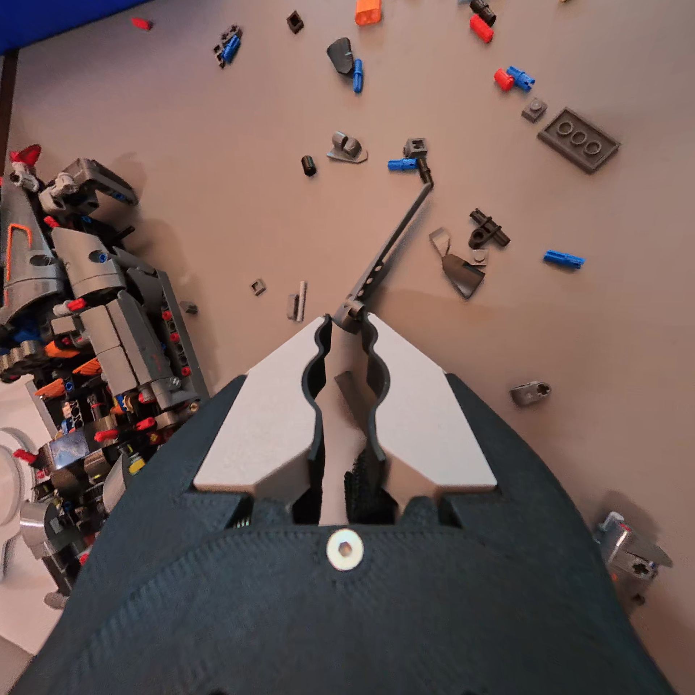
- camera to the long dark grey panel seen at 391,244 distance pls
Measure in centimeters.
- 15.4 cm.
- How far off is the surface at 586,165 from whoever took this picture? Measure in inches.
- 5.4 in.
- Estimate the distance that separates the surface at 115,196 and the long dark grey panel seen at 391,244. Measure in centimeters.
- 19.6 cm.
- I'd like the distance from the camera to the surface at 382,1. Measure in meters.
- 0.170 m.
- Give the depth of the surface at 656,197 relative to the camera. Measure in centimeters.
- 13.2 cm.
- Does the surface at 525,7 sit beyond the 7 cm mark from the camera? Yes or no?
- Yes.
